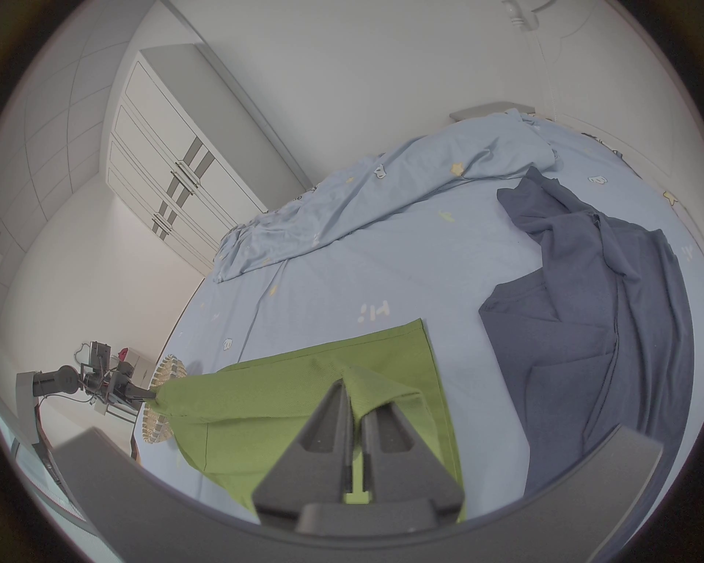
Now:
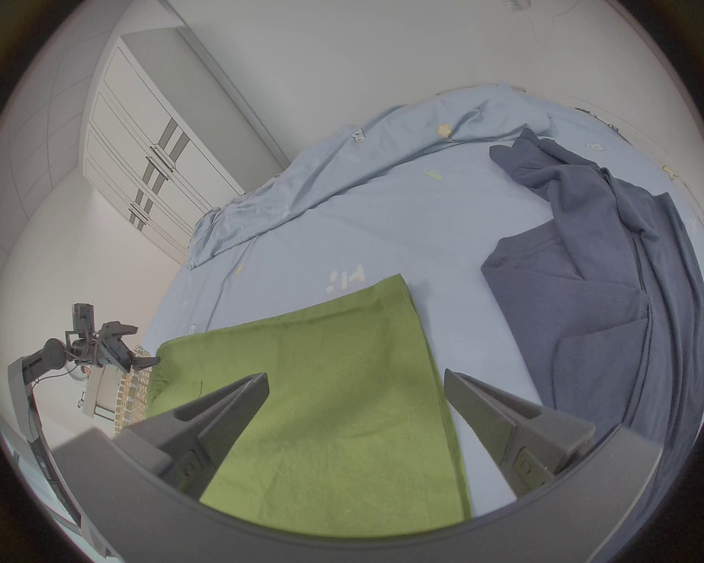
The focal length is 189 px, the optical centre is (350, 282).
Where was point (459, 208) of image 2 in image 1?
[466, 254]
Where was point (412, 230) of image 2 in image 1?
[427, 273]
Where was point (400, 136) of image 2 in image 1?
[417, 175]
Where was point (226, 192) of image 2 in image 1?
[249, 209]
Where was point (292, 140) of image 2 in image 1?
[311, 159]
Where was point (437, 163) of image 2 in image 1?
[451, 204]
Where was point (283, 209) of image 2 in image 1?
[313, 238]
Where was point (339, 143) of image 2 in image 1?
[362, 177]
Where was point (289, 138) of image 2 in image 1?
[309, 157]
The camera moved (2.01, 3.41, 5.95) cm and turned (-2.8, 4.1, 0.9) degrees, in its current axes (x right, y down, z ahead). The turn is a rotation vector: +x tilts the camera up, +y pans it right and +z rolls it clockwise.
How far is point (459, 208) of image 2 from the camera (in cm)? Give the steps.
Match in image 1: (466, 254)
Lens distortion: too large to triangulate
Estimated depth ≈ 20.6 cm
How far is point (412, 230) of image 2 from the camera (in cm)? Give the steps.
Match in image 1: (427, 273)
Lens distortion: small
Without the rotation = (427, 273) rotated by (2.8, -4.1, -0.9) degrees = (412, 263)
Disparity in y = 263 − 230 = 33 px
Pixels from centre = 263 − 282 = -19 px
Depth = (focal length × move down − pixels from centre × move ahead) / disparity = (189 × 3.41 − (-19) × 5.95) / 33 = (644.49 − (-113.05)) / 33 = 757.54 / 33 = 23.0 cm
